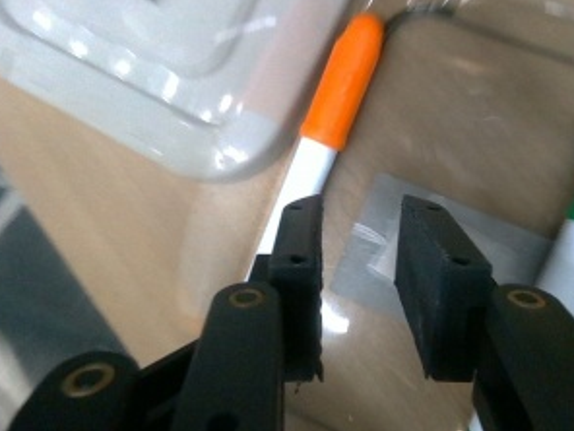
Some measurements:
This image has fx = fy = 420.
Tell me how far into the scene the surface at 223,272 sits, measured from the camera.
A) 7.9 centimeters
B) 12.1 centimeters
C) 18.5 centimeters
C
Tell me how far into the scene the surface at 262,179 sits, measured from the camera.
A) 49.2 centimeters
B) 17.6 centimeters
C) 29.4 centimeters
B
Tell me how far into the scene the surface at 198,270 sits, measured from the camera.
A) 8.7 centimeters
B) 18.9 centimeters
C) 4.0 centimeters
B
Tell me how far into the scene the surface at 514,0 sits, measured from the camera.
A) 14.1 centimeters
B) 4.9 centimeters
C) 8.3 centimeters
A
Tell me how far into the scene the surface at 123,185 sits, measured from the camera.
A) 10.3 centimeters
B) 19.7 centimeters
B
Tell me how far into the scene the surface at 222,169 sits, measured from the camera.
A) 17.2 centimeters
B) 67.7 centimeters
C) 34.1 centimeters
A
